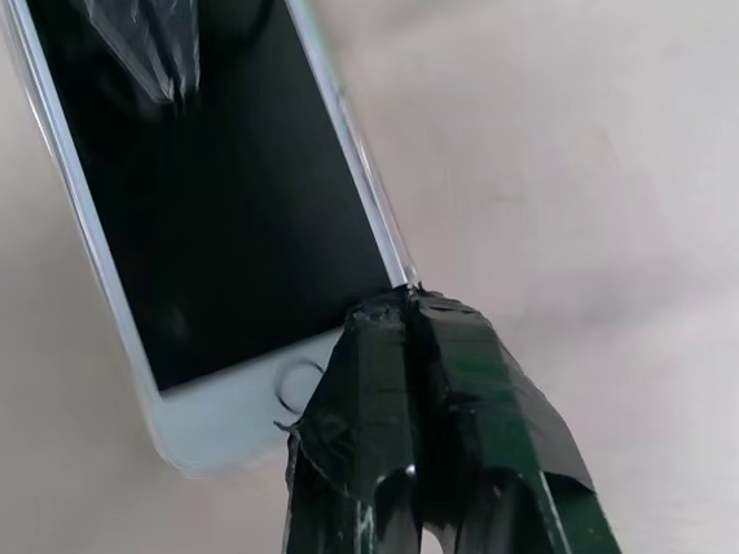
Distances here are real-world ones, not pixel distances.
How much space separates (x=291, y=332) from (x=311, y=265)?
13mm

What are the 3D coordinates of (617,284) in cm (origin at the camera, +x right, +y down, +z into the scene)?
(5.4, 0.2, 11.3)

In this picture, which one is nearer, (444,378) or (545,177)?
(444,378)

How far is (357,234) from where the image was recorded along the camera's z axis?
10.4cm

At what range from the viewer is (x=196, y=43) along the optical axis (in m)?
0.097

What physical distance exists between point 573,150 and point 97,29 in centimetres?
10.2

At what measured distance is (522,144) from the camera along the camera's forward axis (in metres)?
0.116

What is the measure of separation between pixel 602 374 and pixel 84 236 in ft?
0.359

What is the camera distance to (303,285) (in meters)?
0.100

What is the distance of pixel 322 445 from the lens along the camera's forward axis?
0.192 feet

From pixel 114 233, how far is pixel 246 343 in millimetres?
33

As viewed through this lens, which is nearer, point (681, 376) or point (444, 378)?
point (444, 378)

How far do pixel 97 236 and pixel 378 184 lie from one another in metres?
0.057

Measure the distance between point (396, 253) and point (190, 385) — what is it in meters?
0.048

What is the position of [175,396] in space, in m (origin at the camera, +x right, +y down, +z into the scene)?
(-0.036, 0.022, 0.094)

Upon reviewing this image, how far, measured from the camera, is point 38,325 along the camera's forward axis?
0.336 ft

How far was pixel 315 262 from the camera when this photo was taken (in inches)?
3.96

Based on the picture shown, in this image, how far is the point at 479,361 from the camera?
0.067 metres

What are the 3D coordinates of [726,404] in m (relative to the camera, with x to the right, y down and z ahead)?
(0.077, 0.028, 0.112)

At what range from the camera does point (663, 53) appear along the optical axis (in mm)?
121

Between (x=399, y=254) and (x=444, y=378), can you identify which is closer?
(x=444, y=378)
